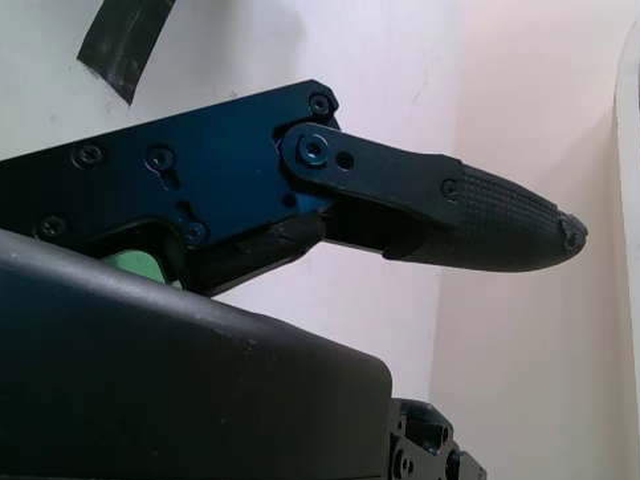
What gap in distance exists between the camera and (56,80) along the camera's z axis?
204mm

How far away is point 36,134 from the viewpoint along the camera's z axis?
19.6 cm

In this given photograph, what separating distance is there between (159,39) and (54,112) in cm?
7.1

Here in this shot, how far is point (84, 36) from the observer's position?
0.703 ft

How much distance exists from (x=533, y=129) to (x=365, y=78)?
38.9 cm

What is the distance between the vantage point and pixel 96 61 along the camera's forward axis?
0.22 m

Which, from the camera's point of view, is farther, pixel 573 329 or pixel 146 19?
pixel 573 329

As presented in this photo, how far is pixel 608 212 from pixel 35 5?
0.67m

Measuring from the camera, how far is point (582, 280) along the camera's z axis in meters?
0.62

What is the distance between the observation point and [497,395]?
2.026 feet

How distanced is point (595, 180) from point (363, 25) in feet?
1.35

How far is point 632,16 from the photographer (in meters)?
0.75

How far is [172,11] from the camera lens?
0.844 feet

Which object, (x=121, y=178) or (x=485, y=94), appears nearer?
(x=121, y=178)

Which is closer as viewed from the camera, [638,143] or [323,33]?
[323,33]

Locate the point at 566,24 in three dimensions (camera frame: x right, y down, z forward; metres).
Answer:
(0.388, -0.340, 0.792)

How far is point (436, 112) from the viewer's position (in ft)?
2.25

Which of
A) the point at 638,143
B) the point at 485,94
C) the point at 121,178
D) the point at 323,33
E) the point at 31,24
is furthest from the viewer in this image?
the point at 485,94

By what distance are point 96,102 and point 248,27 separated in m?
0.13

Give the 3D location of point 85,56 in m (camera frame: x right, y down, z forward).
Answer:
(-0.095, -0.075, 0.215)

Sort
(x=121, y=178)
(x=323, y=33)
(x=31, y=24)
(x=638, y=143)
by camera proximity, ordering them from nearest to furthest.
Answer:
(x=121, y=178), (x=31, y=24), (x=323, y=33), (x=638, y=143)

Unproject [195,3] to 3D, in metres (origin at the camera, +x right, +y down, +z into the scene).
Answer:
(-0.064, -0.123, 0.272)

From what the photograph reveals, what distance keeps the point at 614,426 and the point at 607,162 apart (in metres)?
0.34
